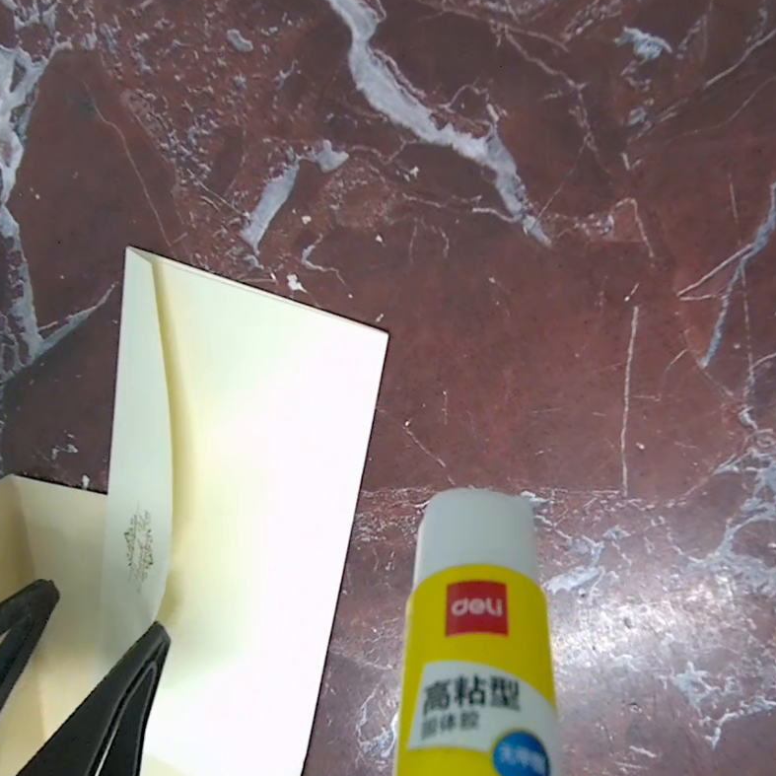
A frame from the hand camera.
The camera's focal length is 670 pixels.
What is the true length of the envelope at pixel column 248, row 375, not its size in pixels in inches? Roughly is fine. Leave out the unit.
9

